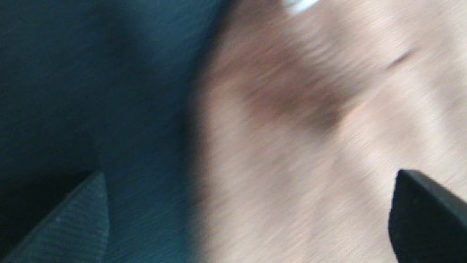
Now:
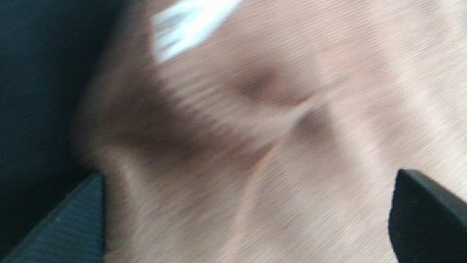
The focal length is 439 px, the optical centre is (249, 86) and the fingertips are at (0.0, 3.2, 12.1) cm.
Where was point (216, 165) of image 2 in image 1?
[306, 121]
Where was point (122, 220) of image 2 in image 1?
[220, 166]
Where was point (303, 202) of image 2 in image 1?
[376, 160]
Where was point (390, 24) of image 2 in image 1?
[458, 3]
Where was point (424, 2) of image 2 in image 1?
out of view
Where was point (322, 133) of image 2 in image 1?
[397, 99]
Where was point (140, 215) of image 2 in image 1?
[235, 162]
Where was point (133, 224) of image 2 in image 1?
[229, 170]
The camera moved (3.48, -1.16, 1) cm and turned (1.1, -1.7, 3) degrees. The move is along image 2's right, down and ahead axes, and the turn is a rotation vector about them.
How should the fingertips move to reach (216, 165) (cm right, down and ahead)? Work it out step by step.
Same point in image 1: (306, 121)
Lens distortion: small
Without the rotation = (306, 121) rotated by (-1.1, 1.7, -3) degrees = (321, 126)
Shift in x = 321 − 216 = 105 px
Pixels from centre = 321 − 249 = 72 px
Depth = (focal length × move right − pixels from centre × move ahead) / shift = (439 × 3.48 − 72 × 1) / 105 = (1527.72 − 72) / 105 = 1455.72 / 105 = 13.9 cm
Right of the camera = (x − centre x) × depth / focal length = (216 − 249) × 13.9 / 439 = -1.0 cm
Down from the camera = (y − centre y) × depth / focal length = (165 − 86) × 13.9 / 439 = 2.5 cm
From the fingertips = (right, down, depth) − fingertips = (-1.0, 2.5, 13.9) − (0.0, 3.2, 12.1) = (-1.0, -0.7, 1.8) cm
Would closing now pinch that exact spot? no
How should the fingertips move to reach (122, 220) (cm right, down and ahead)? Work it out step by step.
Same point in image 1: (220, 166)
Lens distortion: small
Without the rotation = (220, 166) rotated by (-1.1, 1.7, -3) degrees = (237, 176)
Shift in x = 237 − 122 = 115 px
Pixels from centre = 237 − 249 = -12 px
Depth = (focal length × move right − pixels from centre × move ahead) / shift = (439 × 3.48 − (-12) × 1) / 115 = (1527.72 − (-12)) / 115 = 1539.72 / 115 = 13.4 cm
Right of the camera = (x − centre x) × depth / focal length = (122 − 249) × 13.4 / 439 = -3.9 cm
Down from the camera = (y − centre y) × depth / focal length = (220 − 86) × 13.4 / 439 = 4.1 cm
From the fingertips = (right, down, depth) − fingertips = (-3.9, 4.1, 13.4) − (0.0, 3.2, 12.1) = (-3.9, 0.9, 1.3) cm
Would closing now pinch that exact spot? maybe
